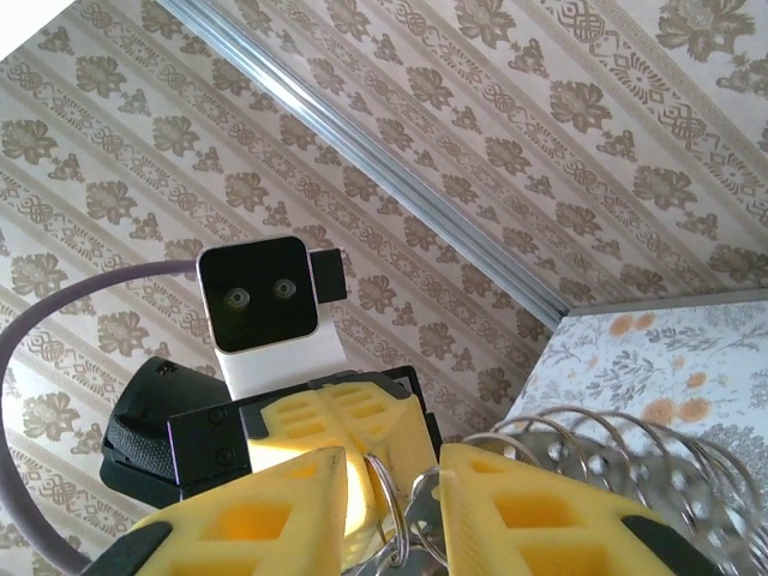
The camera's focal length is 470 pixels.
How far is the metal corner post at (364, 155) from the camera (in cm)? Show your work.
True size ≈ 5.1 cm
Opposite edges: (356, 165), (376, 142)
Size in the image = √((376 − 356)² + (165 − 142)²) = 30 px
Distance from the camera = focal length × true size / size in the image = 470 × 5.1 / 30 = 79.9 cm
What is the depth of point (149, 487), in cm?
23.5
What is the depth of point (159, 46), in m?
0.73
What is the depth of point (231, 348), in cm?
18.0
